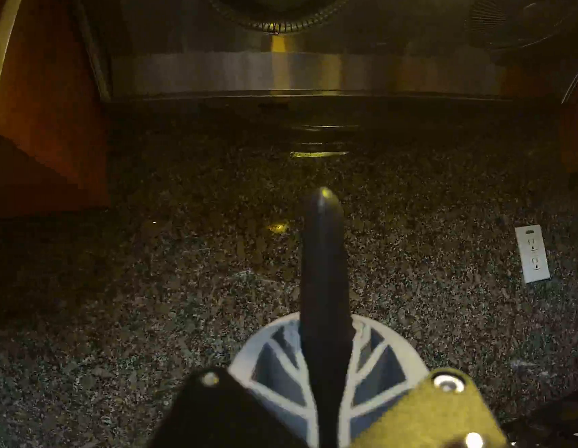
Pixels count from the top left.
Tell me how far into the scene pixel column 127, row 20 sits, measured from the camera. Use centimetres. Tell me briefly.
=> Pixel column 127, row 20 appears at a camera distance of 41.3 cm.
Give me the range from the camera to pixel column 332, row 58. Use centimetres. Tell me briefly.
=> The depth of pixel column 332, row 58 is 52.0 cm.
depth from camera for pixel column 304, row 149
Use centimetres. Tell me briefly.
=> Pixel column 304, row 149 appears at a camera distance of 56.7 cm.
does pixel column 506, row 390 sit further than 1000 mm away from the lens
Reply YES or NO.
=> NO
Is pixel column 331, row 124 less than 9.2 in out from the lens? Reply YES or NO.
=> NO
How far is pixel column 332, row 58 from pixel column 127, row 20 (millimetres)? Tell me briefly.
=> The real-world distance between pixel column 332, row 58 and pixel column 127, row 20 is approximately 304 mm.
